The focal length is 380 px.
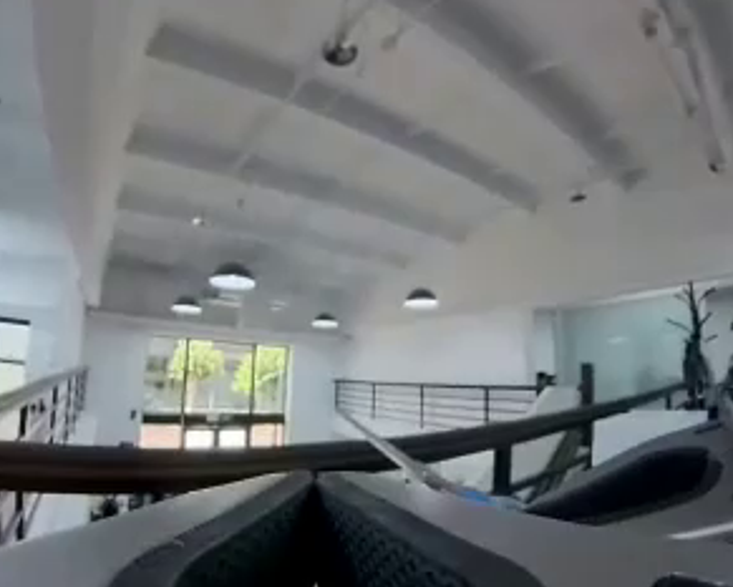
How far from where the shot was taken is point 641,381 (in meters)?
5.66

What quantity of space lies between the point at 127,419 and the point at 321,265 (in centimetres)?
454.5

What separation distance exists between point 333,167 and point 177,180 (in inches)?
83.73

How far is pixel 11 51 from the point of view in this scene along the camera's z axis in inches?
83.02

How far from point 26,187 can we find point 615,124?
282.81 inches

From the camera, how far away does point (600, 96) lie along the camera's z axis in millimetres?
3356

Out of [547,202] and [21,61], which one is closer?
[21,61]

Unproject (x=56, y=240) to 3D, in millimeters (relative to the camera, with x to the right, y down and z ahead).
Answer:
(-4034, -700, 3988)

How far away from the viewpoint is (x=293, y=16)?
252.6 cm

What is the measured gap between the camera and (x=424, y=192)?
5.55m

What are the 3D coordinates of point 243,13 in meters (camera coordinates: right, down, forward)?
(-0.886, -2.181, 2.442)

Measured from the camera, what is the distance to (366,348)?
7.55 m

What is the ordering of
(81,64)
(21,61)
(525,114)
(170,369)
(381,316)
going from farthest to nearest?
(381,316) → (170,369) → (525,114) → (21,61) → (81,64)

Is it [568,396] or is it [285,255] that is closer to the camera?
[568,396]

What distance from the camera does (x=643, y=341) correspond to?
5672 mm

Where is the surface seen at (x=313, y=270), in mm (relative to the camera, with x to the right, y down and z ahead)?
(-1010, -440, 7281)

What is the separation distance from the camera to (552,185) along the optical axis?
532.4cm

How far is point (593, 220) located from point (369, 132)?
3621mm

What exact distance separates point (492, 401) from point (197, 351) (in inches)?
203.07

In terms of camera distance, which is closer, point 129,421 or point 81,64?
point 81,64

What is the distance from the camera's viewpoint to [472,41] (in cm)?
267.3

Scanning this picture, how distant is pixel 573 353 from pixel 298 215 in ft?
17.32

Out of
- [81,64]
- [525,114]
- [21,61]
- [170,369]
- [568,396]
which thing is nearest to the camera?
[81,64]
